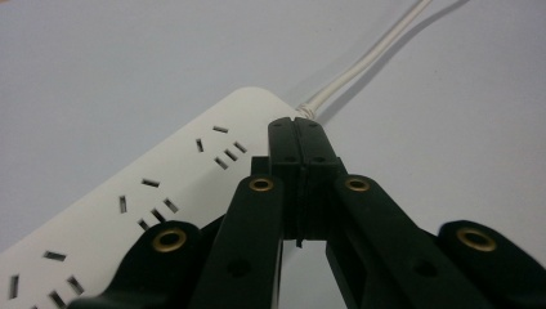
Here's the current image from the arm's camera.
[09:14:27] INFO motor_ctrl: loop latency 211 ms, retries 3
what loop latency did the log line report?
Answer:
211 ms
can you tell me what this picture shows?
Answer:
a black gripper with its jaws together is in front of a white power strip with a white cord, on a plain pale surface.
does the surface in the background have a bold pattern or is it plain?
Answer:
it's plain, with no bold pattern on it.
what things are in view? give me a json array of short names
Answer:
["white power strip", "white cord", "black gripper", "pale surface"]
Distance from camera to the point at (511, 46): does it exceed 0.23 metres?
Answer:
Yes.
